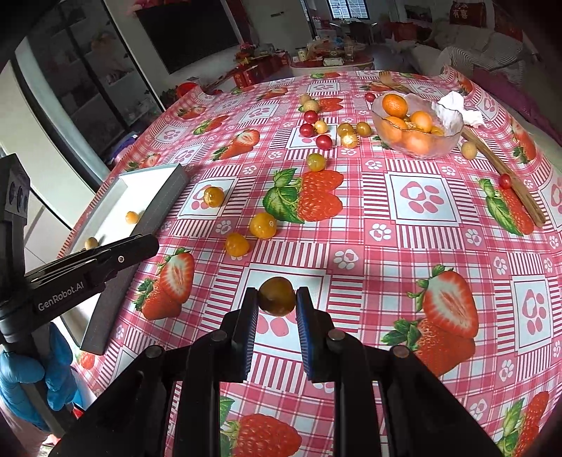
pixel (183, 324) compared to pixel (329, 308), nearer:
pixel (329, 308)
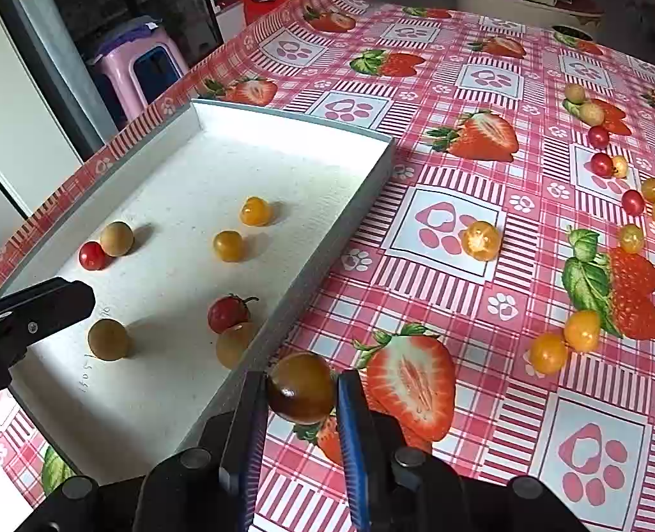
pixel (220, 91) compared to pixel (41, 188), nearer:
pixel (220, 91)
